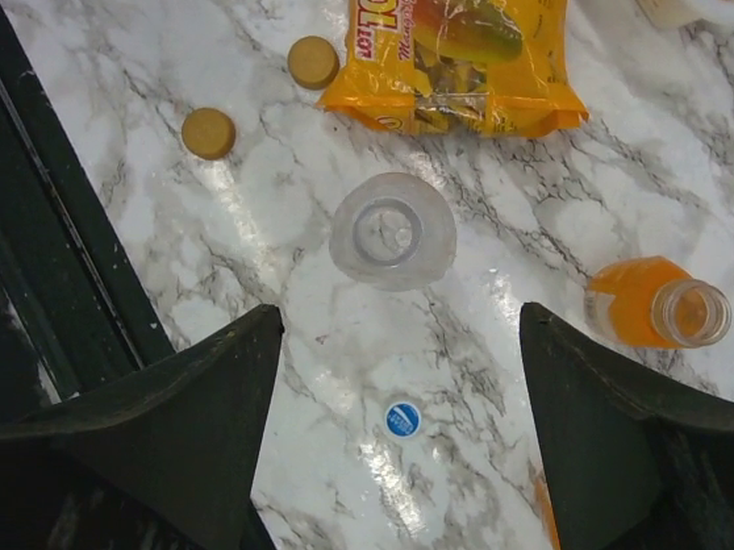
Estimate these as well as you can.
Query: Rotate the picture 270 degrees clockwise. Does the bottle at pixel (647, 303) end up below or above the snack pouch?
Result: Above
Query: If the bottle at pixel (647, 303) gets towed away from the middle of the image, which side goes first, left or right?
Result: Right
